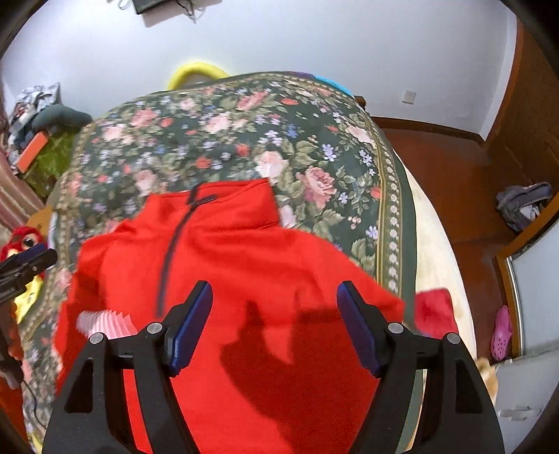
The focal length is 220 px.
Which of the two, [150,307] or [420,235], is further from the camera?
[420,235]

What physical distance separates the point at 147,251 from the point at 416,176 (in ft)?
3.984

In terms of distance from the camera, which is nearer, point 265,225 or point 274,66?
point 265,225

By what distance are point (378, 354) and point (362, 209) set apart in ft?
0.805

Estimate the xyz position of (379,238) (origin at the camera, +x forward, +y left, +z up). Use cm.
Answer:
(26.2, -14.1, -1.0)

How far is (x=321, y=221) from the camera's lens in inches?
10.75

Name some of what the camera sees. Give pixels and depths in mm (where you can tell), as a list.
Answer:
- pink shoe [501, 332]
- cream blanket [433, 244]: 252 mm

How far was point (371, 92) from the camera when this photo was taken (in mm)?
983

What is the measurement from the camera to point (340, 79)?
0.937 meters

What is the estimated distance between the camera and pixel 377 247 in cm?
25.7

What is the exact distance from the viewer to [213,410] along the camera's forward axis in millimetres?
134

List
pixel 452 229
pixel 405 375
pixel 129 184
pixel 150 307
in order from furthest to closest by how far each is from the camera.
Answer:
pixel 452 229 → pixel 129 184 → pixel 150 307 → pixel 405 375

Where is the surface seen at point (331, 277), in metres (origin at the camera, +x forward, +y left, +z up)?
(0.188, -0.053, -0.043)

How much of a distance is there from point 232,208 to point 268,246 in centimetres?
6.6

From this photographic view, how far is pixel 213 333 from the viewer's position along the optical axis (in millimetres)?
166

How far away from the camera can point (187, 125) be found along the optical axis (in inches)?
14.41

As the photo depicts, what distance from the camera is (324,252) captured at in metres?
0.203

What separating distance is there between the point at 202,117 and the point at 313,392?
458 mm
